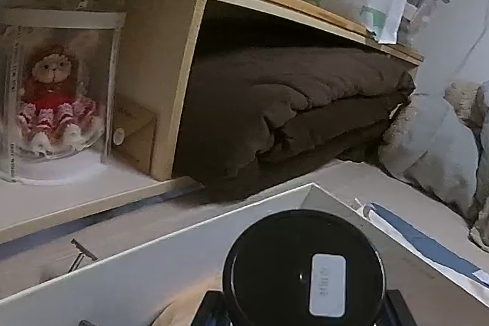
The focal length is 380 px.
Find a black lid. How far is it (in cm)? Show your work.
Position in the image: (271, 263)
Endpoints: (226, 262), (380, 306)
Apparent size = sqrt((380 - 226)^2 + (306 - 262)^2) = 160 px
Real size ≈ 4.7 cm
Depth = focal length * real size / apparent size = 380 * 4.7 / 160 = 11.2 cm
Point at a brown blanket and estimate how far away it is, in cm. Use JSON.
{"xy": [267, 115], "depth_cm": 49.0}
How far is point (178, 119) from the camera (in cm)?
45.8
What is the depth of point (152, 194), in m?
0.479
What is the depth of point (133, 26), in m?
0.428
